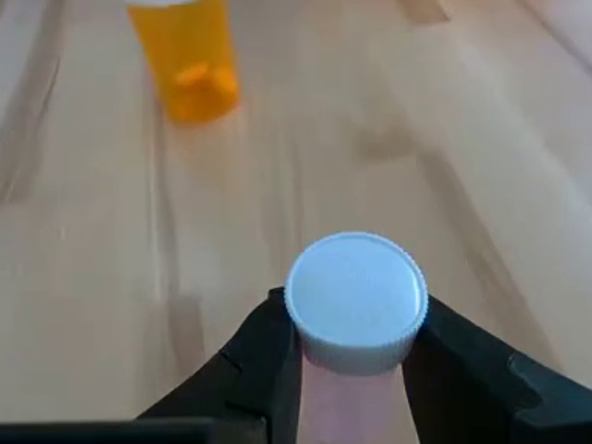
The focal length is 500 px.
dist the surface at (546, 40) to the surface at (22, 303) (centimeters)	27.2
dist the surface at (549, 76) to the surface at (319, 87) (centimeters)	11.2
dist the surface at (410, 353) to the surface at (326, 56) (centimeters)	20.7
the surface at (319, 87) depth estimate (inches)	9.8
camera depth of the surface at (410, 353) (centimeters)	9.1
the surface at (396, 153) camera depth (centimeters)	21.5
